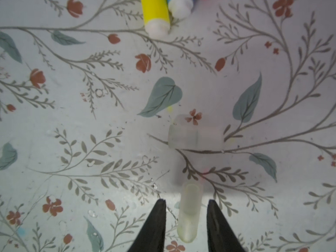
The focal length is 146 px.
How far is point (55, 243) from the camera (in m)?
0.123
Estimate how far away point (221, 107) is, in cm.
10.3
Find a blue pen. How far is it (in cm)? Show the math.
Pixel: (180, 7)
Edge pixels: (168, 8), (192, 8)
Size in pixels = 192 - 168 = 24 px
Real size ≈ 1.4 cm
Distance from the camera = focal length · real size / size in pixels = 146 · 1.4 / 24 = 8.5 cm
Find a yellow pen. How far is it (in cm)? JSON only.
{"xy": [156, 15], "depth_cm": 8.4}
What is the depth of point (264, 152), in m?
0.107
